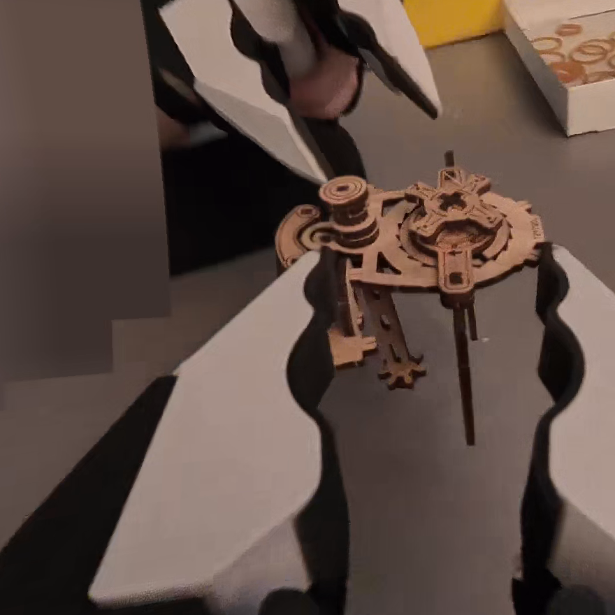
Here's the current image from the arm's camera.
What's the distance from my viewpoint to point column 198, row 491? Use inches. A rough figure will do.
3 in.
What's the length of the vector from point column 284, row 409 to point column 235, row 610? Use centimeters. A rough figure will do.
3 cm.
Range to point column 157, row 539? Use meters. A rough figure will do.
0.07 m.
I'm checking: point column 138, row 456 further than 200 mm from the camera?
No.
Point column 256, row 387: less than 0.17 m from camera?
Yes.
